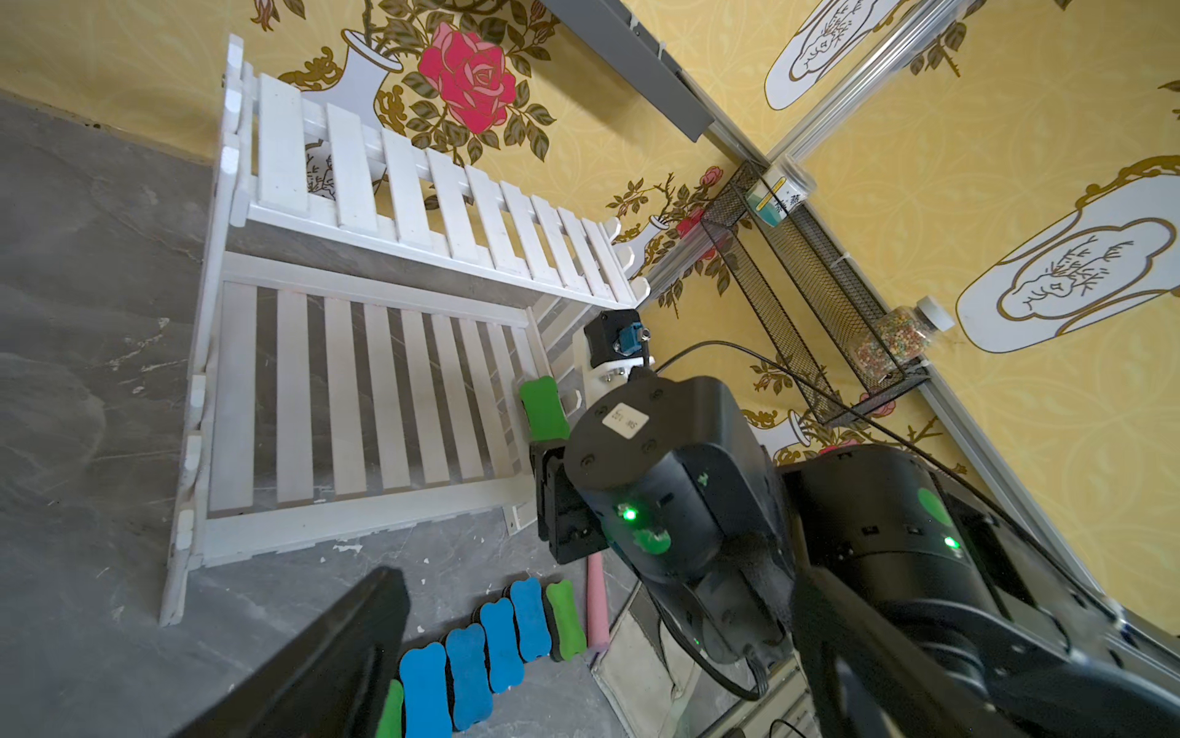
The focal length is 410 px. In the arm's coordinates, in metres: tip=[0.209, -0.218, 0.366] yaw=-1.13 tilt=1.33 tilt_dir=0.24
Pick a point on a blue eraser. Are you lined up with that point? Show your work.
Blue eraser: pixel (506, 674)
Going straight down, the gripper lands at: (276, 732)
Error right in the image: about 0.170 m
Error up in the image: about 0.047 m
Image right, in the arm's axes = (cos(yaw), sin(yaw)) = (cos(-1.13), sin(-1.13)) = (0.427, -0.904)
Image up, in the arm's axes = (-sin(yaw), cos(yaw)) = (0.904, 0.427)
Move = error right * image right + error up * image up = 0.170 * (0.427, -0.904) + 0.047 * (0.904, 0.427) = (0.115, -0.134) m
Target = tip + move = (0.209, -0.218) + (0.115, -0.134) = (0.324, -0.352) m
Distance to move = sqrt(0.115^2 + (-0.134)^2) = 0.177 m
Lined up (within 0.02 m)? 0.177 >= 0.02, so no
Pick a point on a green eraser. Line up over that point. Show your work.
Green eraser: pixel (559, 593)
Going straight down, the gripper lands at: (276, 732)
Error right in the image: about 0.226 m
Error up in the image: about 0.123 m
Image right, in the arm's axes = (cos(yaw), sin(yaw)) = (cos(-1.13), sin(-1.13)) = (0.427, -0.904)
Image up, in the arm's axes = (-sin(yaw), cos(yaw)) = (0.904, 0.427)
Move = error right * image right + error up * image up = 0.226 * (0.427, -0.904) + 0.123 * (0.904, 0.427) = (0.208, -0.152) m
Target = tip + move = (0.209, -0.218) + (0.208, -0.152) = (0.417, -0.370) m
Distance to move = sqrt(0.208^2 + (-0.152)^2) = 0.258 m
Lined up before moving (within 0.02 m)? 0.258 >= 0.02, so no
